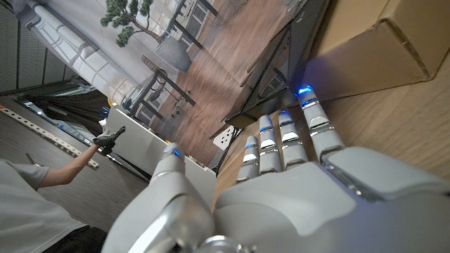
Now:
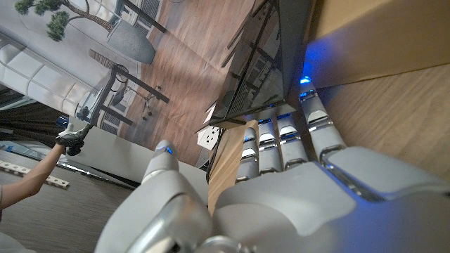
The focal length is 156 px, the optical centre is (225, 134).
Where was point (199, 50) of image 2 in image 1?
[226, 65]
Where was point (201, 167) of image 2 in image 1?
[214, 167]
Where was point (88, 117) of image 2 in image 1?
[130, 107]
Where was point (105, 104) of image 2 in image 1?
[145, 99]
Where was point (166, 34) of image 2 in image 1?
[202, 50]
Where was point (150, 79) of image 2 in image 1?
[183, 84]
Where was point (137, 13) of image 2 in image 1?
[182, 32]
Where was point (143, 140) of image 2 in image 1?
[168, 134]
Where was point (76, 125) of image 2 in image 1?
[114, 116]
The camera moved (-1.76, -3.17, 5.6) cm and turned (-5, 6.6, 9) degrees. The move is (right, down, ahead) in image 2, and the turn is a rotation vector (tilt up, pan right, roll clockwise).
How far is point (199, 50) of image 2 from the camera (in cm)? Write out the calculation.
Same point in image 1: (226, 65)
Lens distortion: small, but non-square pixels can throw off triangulation
Estimated depth ≈ 42.6 cm
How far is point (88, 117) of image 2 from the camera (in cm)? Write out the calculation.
Same point in image 1: (130, 107)
Lens distortion: small
With the camera's turn undone = (130, 107) rotated by (5, -6.6, -9) degrees = (97, 108)
Shift in x = 97 − 88 = 9 px, too small to triangulate
Estimated depth ≈ 47.3 cm
